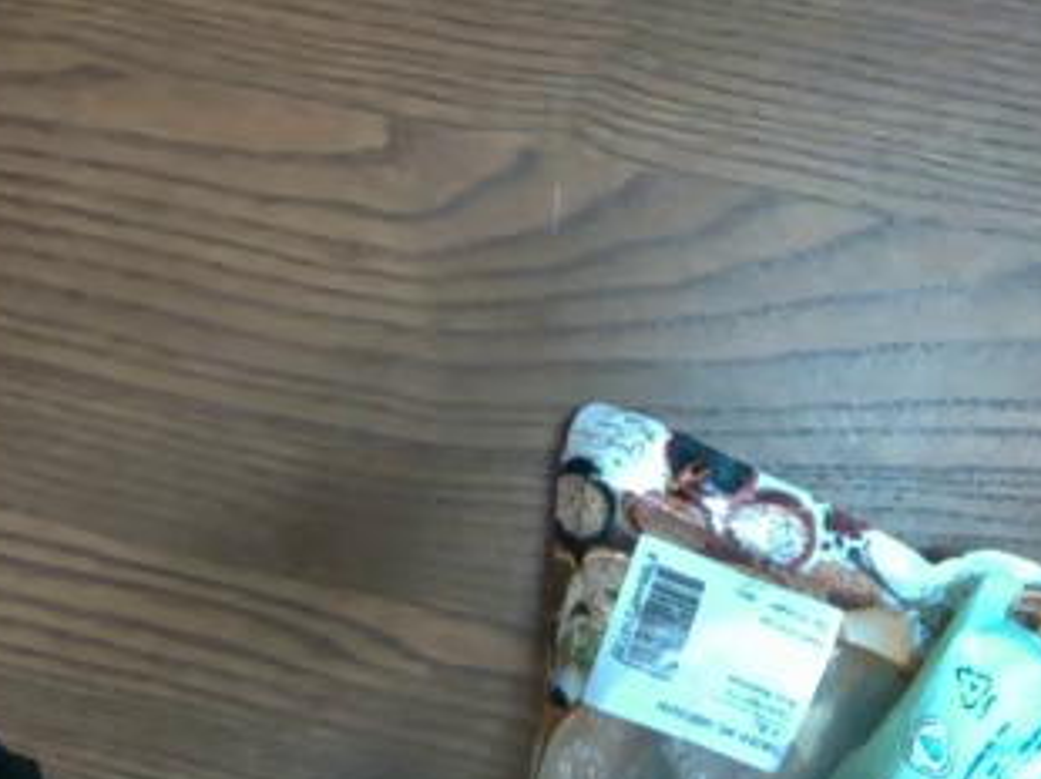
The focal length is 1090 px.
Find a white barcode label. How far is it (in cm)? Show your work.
Position in the image: (720, 643)
Endpoints: (613, 618), (815, 692)
Span in the image = √((815 − 613)² + (692 − 618)²) = 215 px
True span ≈ 4.8 cm
Depth = focal length × true span / span in the image = 1090 × 4.8 / 215 = 24.3 cm
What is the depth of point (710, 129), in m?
0.280
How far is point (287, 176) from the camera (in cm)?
28.5
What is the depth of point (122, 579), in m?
0.281
